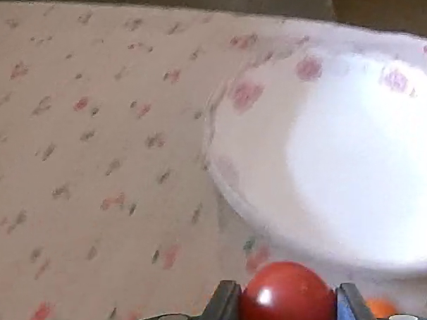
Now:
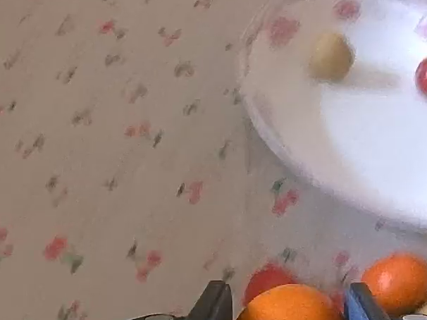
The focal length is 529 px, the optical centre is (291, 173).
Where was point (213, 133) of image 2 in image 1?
[185, 199]
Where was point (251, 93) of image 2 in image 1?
[216, 158]
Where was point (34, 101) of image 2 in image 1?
[16, 179]
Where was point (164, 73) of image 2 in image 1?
[137, 145]
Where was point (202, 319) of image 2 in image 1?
on the gripper
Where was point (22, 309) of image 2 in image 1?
out of view
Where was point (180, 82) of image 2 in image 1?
[152, 153]
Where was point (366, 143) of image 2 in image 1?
[333, 196]
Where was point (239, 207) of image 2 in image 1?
[213, 267]
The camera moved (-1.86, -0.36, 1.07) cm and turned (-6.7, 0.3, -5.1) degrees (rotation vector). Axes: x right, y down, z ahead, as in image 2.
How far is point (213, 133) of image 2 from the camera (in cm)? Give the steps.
Same point in image 1: (185, 199)
Lens distortion: small
Corrected for the turn = (185, 199) rotated by (6.7, -0.3, 5.1) degrees = (183, 127)
Disparity in x = 183 - 213 = -30 px
Pixels from centre = 183 - 291 = -108 px
Depth = (focal length · move right - pixels from centre · move ahead) / disparity = (529 · (-1.86) - (-108) · 1.07) / (-30) = (-983.94 - (-115.56)) / (-30) = -868.38 / (-30) = 28.9 cm
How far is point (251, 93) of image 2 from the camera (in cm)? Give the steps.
Same point in image 1: (216, 158)
Lens distortion: small
Corrected for the turn = (216, 158) rotated by (6.7, -0.3, 5.1) degrees = (217, 89)
Disparity in x = 217 - 251 = -34 px
Pixels from centre = 217 - 291 = -74 px
Depth = (focal length · move right - pixels from centre · move ahead) / disparity = (529 · (-1.86) - (-74) · 1.07) / (-34) = (-983.94 - (-79.18)) / (-34) = -904.76 / (-34) = 26.6 cm
